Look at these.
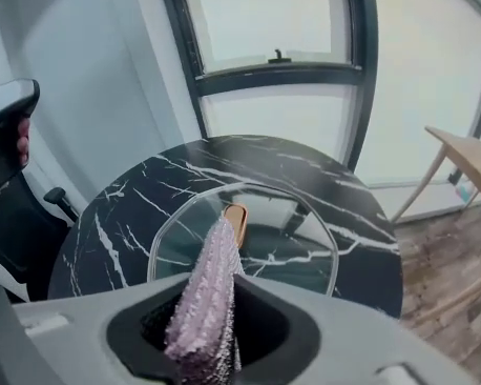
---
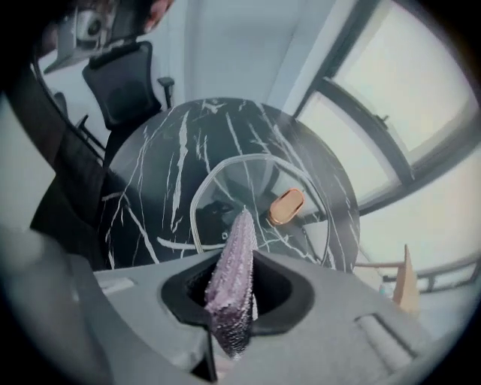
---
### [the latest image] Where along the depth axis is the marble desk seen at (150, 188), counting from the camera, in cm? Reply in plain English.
About 20.0cm from the camera.

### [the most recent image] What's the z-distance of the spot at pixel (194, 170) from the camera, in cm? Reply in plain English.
Approximately 23.6cm.

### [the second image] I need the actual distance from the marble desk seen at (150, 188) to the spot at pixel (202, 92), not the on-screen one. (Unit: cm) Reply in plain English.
Best guess: 87.9cm.

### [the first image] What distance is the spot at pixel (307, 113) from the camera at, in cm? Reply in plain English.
Roughly 84.9cm from the viewpoint.

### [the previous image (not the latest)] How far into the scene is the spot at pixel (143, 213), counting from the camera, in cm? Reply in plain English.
The depth is 33.4cm.

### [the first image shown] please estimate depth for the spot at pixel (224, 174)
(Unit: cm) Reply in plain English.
It's 40.5cm away.

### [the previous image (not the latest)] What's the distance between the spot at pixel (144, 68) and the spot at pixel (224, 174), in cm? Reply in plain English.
About 47.3cm apart.

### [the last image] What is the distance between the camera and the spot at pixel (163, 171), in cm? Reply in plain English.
Estimated at 22.1cm.

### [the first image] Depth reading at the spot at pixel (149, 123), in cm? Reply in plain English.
About 54.1cm from the camera.

